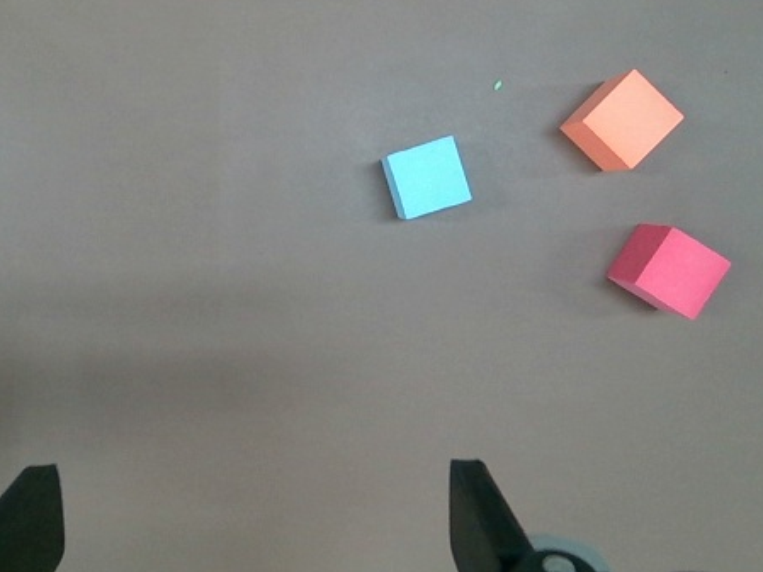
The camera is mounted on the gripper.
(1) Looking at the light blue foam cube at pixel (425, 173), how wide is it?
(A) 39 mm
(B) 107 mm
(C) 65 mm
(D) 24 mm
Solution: (C) 65 mm
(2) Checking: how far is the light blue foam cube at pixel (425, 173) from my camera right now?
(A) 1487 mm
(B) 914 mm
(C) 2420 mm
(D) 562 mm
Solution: (D) 562 mm
